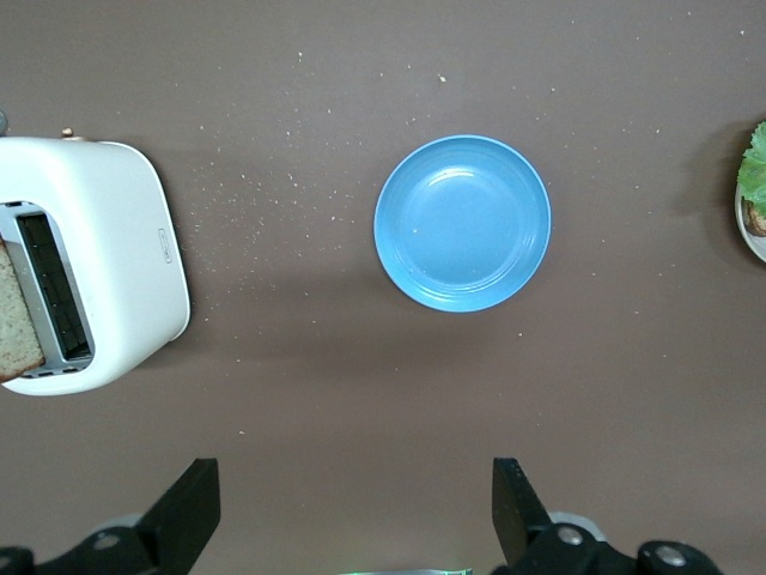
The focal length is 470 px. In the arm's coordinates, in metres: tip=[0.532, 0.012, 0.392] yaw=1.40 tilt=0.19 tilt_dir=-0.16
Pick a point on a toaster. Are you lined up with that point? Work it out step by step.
Toaster: at (86, 227)
Where the gripper would land: (376, 253)
Gap right in the picture ≈ -0.236 m
Gap up in the picture ≈ 0.059 m
Picture right, in the arm's axes = (cos(yaw), sin(yaw)) = (cos(1.40), sin(1.40)) = (0.170, 0.985)
Picture up, in the arm's axes = (-sin(yaw), cos(yaw)) = (-0.985, 0.170)
Move = gap right × picture right + gap up × picture up = -0.236 × (0.170, 0.985) + 0.059 × (-0.985, 0.170) = (-0.098, -0.222) m
Goal = tip + move = (0.532, 0.012) + (-0.098, -0.222) = (0.434, -0.210) m
Distance to move = √((-0.098)² + (-0.222)²) = 0.243 m
Lined up (within 0.02 m)? 0.243 ≥ 0.02, so no
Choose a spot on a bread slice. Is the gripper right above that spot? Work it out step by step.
Bread slice: at (19, 346)
Where the gripper would land: (376, 253)
Gap right in the picture ≈ -0.294 m
Gap up in the picture ≈ -0.036 m
Picture right, in the arm's axes = (cos(yaw), sin(yaw)) = (cos(1.40), sin(1.40)) = (0.170, 0.985)
Picture up, in the arm's axes = (-sin(yaw), cos(yaw)) = (-0.985, 0.170)
Move = gap right × picture right + gap up × picture up = -0.294 × (0.170, 0.985) + (-0.036) × (-0.985, 0.170) = (-0.015, -0.296) m
Goal = tip + move = (0.532, 0.012) + (-0.015, -0.296) = (0.517, -0.284) m
Distance to move = √((-0.015)² + (-0.296)²) = 0.296 m
Lined up (within 0.02 m)? 0.296 ≥ 0.02, so no
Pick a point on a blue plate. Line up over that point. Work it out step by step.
Blue plate: at (463, 209)
Where the gripper would land: (376, 253)
Gap right in the picture ≈ 0.101 m
Gap up in the picture ≈ 0.050 m
Picture right, in the arm's axes = (cos(yaw), sin(yaw)) = (cos(1.40), sin(1.40)) = (0.170, 0.985)
Picture up, in the arm's axes = (-sin(yaw), cos(yaw)) = (-0.985, 0.170)
Move = gap right × picture right + gap up × picture up = 0.101 × (0.170, 0.985) + 0.050 × (-0.985, 0.170) = (-0.032, 0.108) m
Goal = tip + move = (0.532, 0.012) + (-0.032, 0.108) = (0.500, 0.120) m
Distance to move = √((-0.032)² + 0.108²) = 0.113 m
Lined up before the move (within 0.02 m)? 0.113 ≥ 0.02, so no
